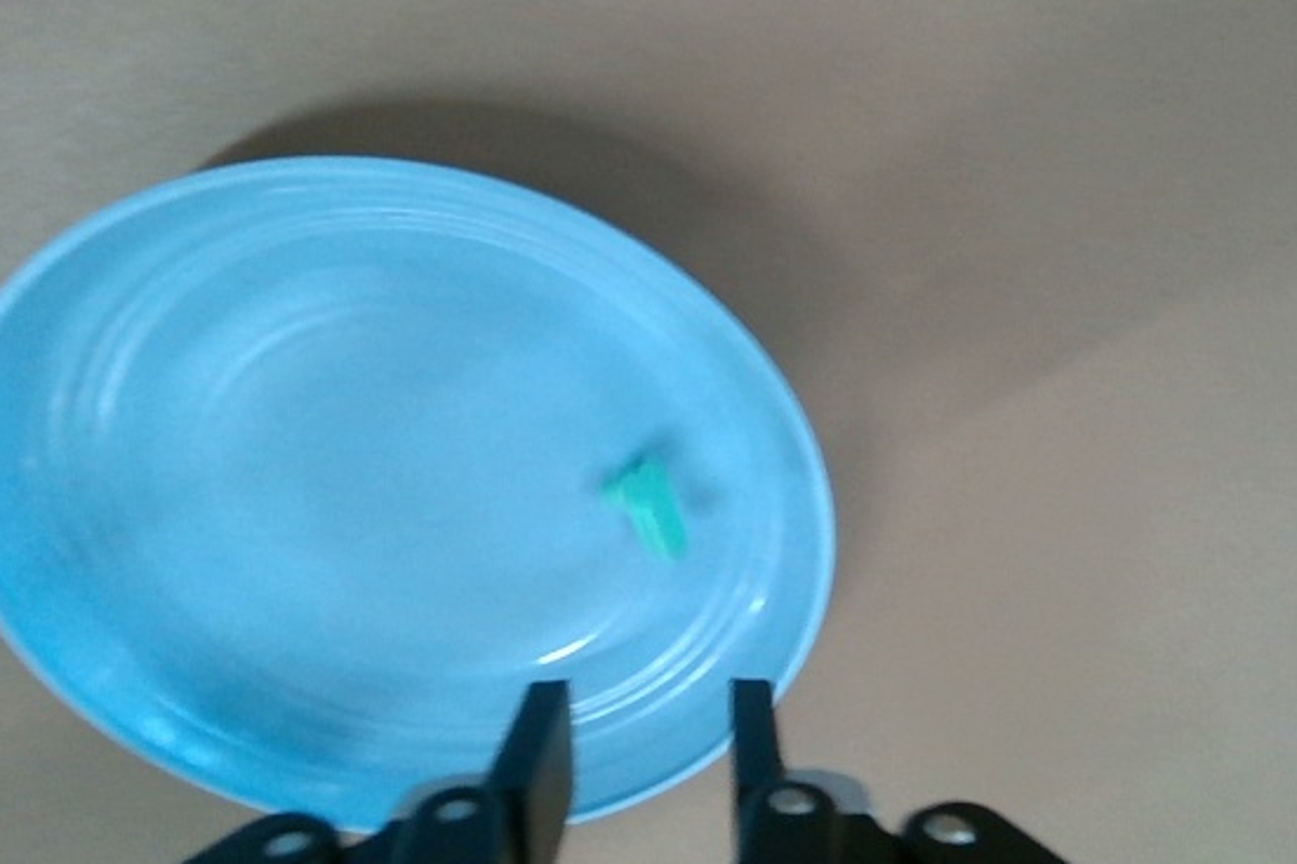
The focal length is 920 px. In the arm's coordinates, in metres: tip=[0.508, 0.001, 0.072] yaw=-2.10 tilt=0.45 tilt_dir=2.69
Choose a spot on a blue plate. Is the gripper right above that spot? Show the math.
Blue plate: at (342, 450)
Going straight down, the gripper lands at: (654, 499)
Error right in the image ≈ -0.074 m
Error up in the image ≈ 0.014 m
Image right, in the arm's axes = (cos(yaw), sin(yaw)) = (cos(-2.10), sin(-2.10)) = (-0.505, -0.863)
Image up, in the arm's axes = (-sin(yaw), cos(yaw)) = (0.863, -0.505)
Move = error right × image right + error up × image up = -0.074 × (-0.505, -0.863) + 0.014 × (0.863, -0.505) = (0.049, 0.057) m
Goal = tip + move = (0.508, 0.001) + (0.049, 0.057) = (0.557, 0.058) m
Distance to move = √(0.049² + 0.057²) = 0.075 m
Lined up (within 0.02 m)? 0.075 ≥ 0.02, so no
